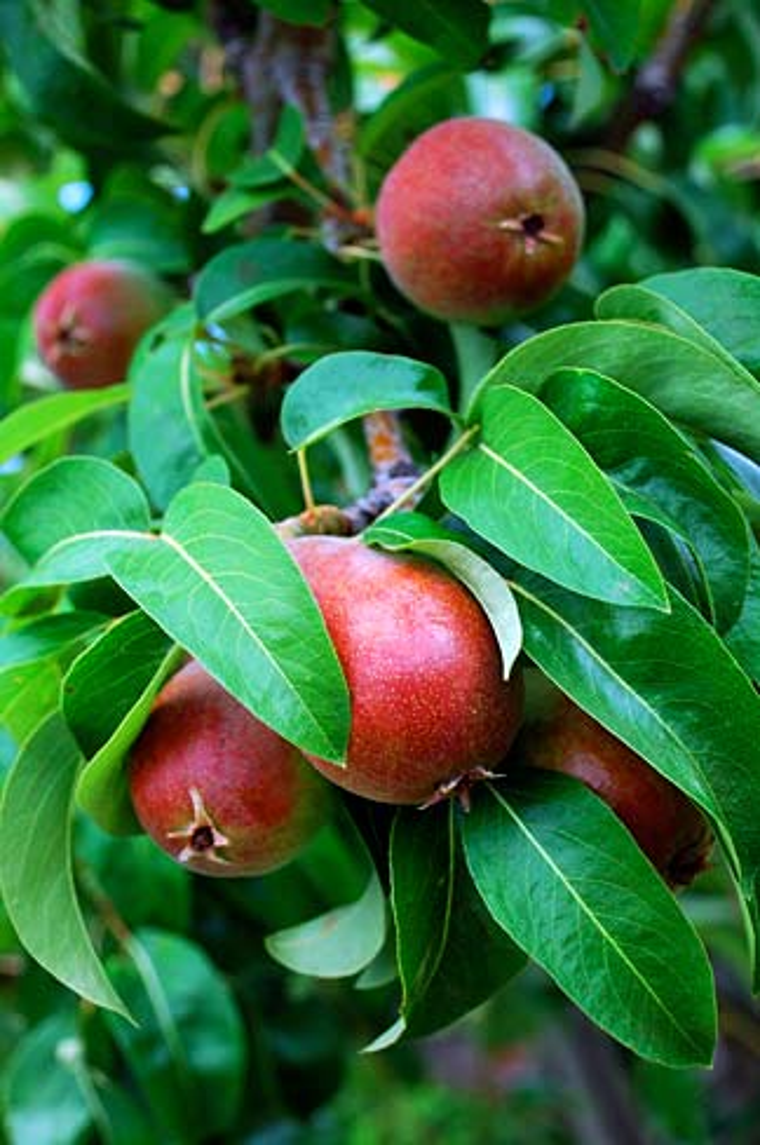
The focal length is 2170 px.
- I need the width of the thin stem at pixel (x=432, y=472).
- 0.2 centimetres
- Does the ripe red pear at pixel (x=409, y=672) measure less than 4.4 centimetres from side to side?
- No
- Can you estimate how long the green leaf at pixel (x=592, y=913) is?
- 8.7 centimetres
